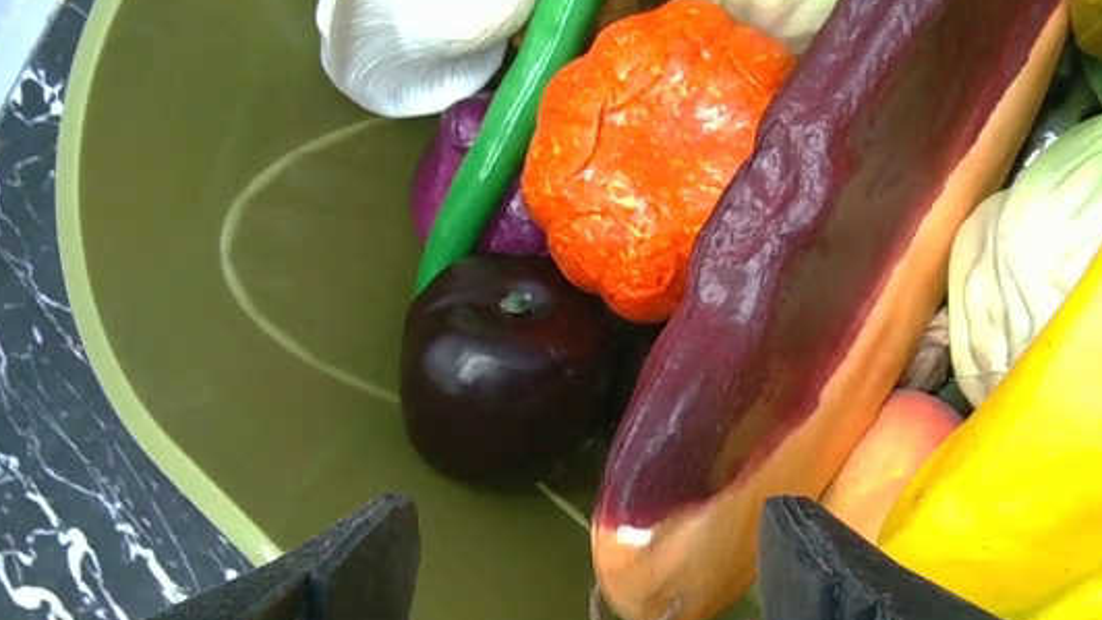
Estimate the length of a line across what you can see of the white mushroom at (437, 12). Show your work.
Physical size ≈ 5.4 cm
Edges: (318, 21), (533, 5)
Size in the image = sqrt((533 - 318)^2 + (21 - 5)^2) = 216 px
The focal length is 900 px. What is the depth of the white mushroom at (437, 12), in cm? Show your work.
Depth = focal length * physical size / size in the image = 900 * 5.4 / 216 = 22.5 cm
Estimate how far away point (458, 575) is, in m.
0.216
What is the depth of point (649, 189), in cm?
21.3
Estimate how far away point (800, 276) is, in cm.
18.3
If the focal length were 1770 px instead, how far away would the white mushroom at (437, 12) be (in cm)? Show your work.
Depth = focal length * physical size / size in the image = 1770 * 5.4 / 216 = 44.2 cm
